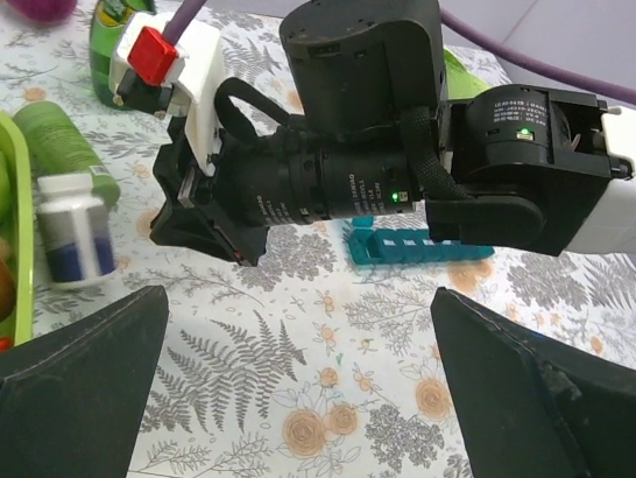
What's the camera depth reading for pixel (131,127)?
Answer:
493 millimetres
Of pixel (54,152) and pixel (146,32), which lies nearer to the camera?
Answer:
pixel (146,32)
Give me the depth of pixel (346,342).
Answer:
462 millimetres
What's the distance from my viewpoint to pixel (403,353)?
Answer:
482 millimetres
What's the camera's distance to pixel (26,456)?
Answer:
74 millimetres
